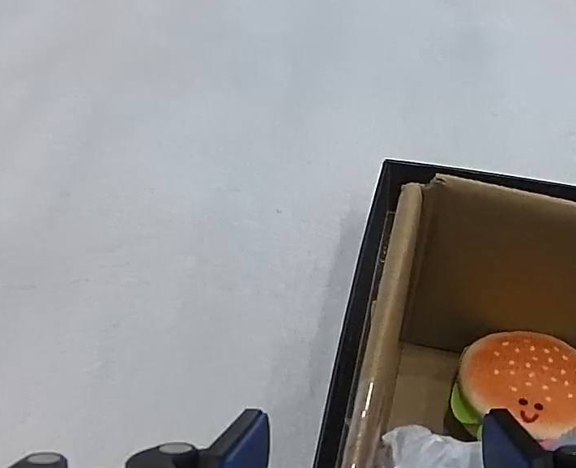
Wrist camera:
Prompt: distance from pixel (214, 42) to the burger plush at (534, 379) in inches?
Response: 13.4 inches

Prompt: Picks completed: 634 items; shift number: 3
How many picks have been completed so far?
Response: So far, 634 items have been picked.

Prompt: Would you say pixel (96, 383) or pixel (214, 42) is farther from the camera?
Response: Pixel (214, 42)

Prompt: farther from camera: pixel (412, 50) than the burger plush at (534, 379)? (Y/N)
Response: Y

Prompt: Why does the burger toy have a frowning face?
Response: The burger toy's face is actually smiling, not frowning.

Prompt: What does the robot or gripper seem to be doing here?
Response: It seems to be picking items out of a box or placing them into it.

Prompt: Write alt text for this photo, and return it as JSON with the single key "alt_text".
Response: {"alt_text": "A burger toy with a face and some crumpled clear plastic inside a cardboard-lined black box on a pale surface, with dark gripper parts at the bottom edge."}

